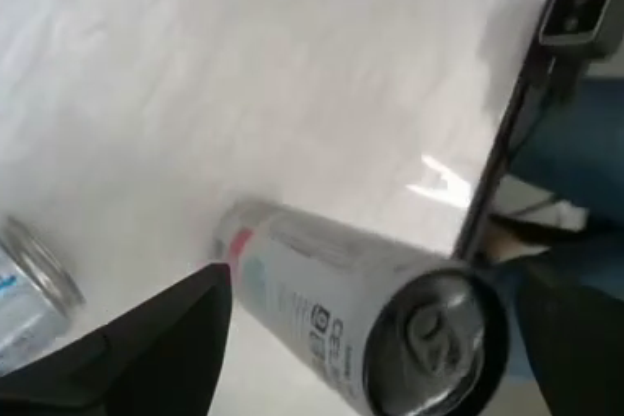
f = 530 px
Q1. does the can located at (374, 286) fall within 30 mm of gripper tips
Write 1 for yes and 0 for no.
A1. 0

